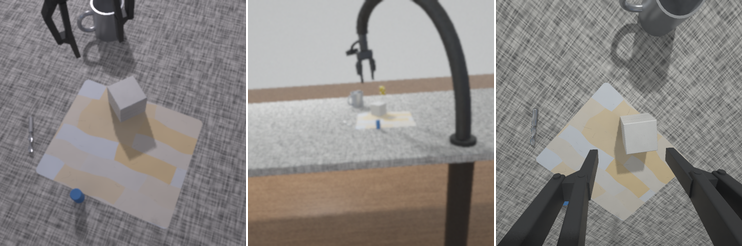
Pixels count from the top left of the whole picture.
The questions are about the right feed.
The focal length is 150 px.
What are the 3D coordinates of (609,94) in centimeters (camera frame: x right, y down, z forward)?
(-1.9, -5.4, 28.2)

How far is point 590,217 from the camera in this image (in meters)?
0.360

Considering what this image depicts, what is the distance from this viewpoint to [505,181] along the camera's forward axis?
0.315m

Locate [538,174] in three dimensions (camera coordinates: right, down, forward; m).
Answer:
(-0.172, 0.109, 0.317)

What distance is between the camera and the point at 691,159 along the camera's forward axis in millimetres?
338

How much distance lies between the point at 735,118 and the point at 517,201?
504 mm

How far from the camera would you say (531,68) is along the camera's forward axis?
25.9 cm

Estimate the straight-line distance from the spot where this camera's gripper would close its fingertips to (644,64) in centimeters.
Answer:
19.6

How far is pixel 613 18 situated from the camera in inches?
9.78

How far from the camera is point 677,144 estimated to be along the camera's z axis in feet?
1.064

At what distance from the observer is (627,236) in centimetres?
38.7

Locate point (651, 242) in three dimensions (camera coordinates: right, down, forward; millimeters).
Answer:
(85, 316, 400)

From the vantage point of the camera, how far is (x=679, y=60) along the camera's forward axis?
0.276 meters

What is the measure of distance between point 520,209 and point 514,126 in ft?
0.645

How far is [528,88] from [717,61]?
35.1 cm

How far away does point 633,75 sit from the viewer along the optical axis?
27.7 centimetres

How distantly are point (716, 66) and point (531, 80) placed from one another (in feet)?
1.116

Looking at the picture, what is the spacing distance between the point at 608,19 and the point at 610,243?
50.1 cm

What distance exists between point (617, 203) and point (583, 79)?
0.939 ft
